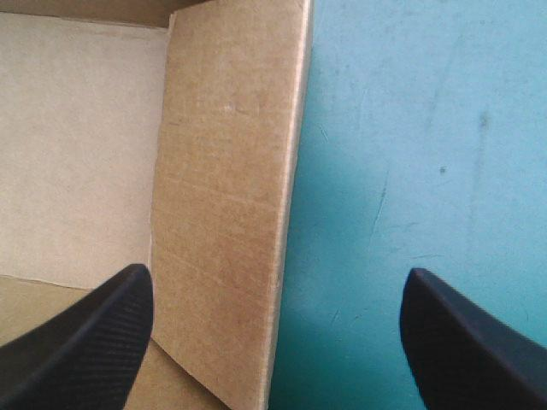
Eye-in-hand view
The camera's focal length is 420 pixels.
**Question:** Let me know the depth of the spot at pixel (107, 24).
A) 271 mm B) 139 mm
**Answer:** A

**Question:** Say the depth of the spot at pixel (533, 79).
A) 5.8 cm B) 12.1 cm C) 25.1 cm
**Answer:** C

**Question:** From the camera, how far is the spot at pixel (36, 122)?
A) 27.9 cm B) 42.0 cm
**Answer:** A

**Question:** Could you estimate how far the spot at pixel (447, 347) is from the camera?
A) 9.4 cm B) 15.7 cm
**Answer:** A

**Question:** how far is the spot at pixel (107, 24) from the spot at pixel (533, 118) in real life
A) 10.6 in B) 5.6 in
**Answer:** A

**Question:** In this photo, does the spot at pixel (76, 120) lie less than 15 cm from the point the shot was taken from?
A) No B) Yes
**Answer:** A

